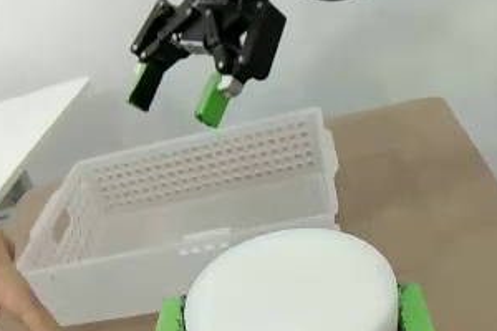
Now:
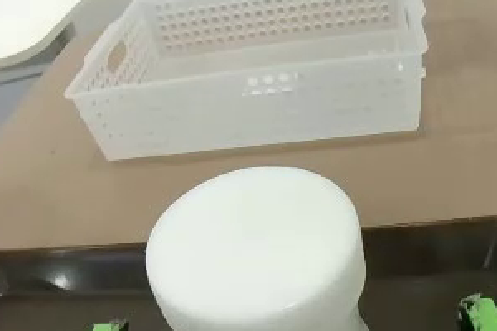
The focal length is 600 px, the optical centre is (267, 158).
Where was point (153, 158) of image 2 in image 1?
[101, 323]
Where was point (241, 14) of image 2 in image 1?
[174, 171]
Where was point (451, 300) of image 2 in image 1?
out of view
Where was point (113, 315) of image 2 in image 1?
out of view
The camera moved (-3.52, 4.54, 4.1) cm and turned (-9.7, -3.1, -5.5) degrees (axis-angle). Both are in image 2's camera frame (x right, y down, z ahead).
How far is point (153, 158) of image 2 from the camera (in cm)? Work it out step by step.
Same point in image 1: (101, 323)
Lens distortion: too large to triangulate
Estimated depth ≈ 49.6 cm
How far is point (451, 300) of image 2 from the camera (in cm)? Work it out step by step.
Same point in image 1: out of view, so can't triangulate
Estimated depth ≈ 32.0 cm
